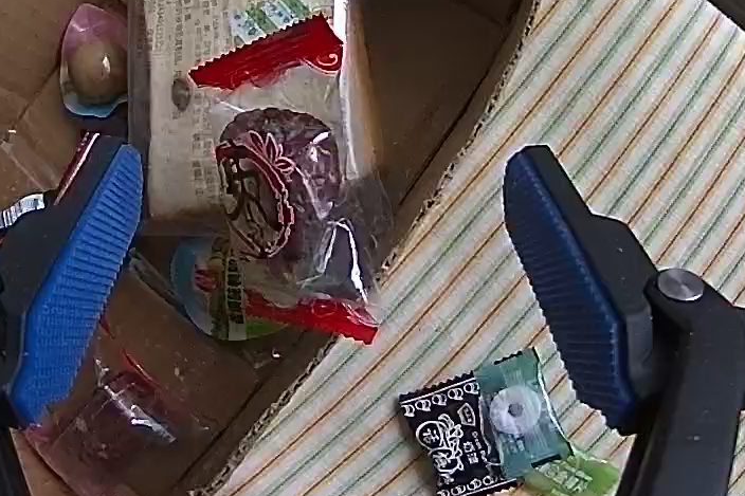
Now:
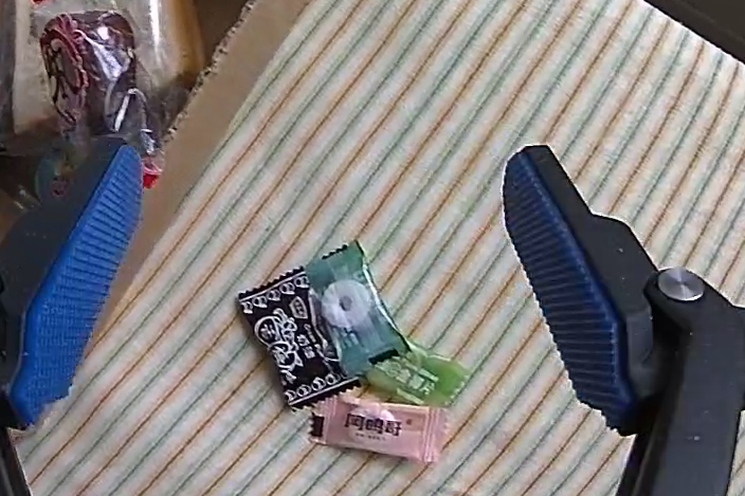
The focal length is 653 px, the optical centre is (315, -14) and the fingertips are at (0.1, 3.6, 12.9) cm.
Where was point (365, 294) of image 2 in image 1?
[536, 401]
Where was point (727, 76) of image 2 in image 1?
out of view
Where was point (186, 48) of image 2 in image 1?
[372, 137]
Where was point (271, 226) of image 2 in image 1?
[441, 327]
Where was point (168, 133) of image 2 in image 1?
[368, 244]
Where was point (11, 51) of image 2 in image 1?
[146, 116]
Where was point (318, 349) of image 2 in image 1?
[482, 455]
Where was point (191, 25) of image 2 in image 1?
[372, 105]
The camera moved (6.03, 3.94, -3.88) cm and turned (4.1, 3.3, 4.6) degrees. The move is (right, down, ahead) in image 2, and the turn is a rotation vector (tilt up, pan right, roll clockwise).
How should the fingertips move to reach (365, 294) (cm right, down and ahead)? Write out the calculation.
Match in image 1: (536, 401)
Lens distortion: too large to triangulate
Depth by eye: about 21.4 cm
Right of the camera: about 1.8 cm
Down from the camera: about 11.0 cm
From the fingertips = (right, down, depth) - fingertips = (1.8, 11.0, 21.4) - (0.1, 3.6, 12.9) = (1.7, 7.4, 8.5) cm
Between the fingers? no
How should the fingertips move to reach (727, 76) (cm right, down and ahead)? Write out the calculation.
Match in image 1: out of view, so can't triangulate
Depth by eye: about 22.8 cm
Right of the camera: about 16.9 cm
Down from the camera: about 3.7 cm
From the fingertips = (right, down, depth) - fingertips = (16.9, 3.7, 22.8) - (0.1, 3.6, 12.9) = (16.8, 0.1, 9.9) cm
Between the fingers? no
